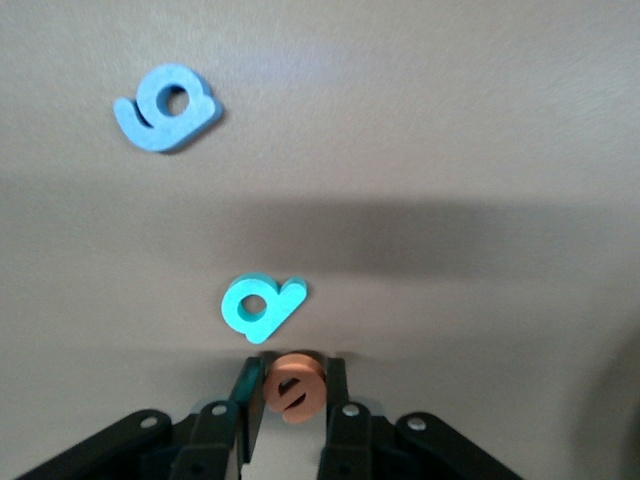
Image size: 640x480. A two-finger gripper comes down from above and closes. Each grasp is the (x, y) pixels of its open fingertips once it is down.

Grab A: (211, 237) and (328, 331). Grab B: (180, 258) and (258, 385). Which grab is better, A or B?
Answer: A

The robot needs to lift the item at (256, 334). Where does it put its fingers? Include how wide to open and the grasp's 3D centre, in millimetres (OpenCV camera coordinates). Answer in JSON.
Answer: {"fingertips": [[217, 256], [305, 332]], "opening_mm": 47, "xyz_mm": [-24, 22, 156]}

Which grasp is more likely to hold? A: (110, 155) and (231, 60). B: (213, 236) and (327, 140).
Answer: A

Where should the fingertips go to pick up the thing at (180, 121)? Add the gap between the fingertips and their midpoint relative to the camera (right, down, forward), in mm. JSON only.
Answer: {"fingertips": [[128, 52], [209, 165]], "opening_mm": 47, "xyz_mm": [-55, -48, 140]}

